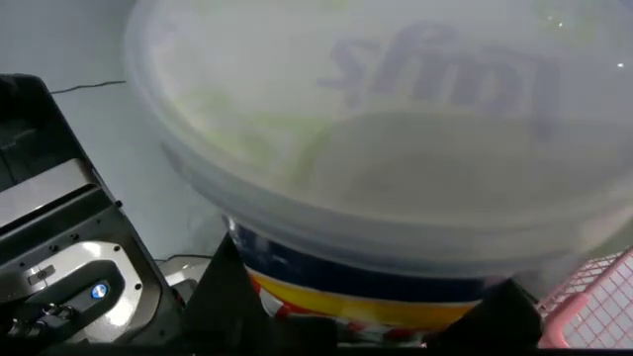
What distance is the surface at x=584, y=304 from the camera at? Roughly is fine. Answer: Depth: 0.42 m.
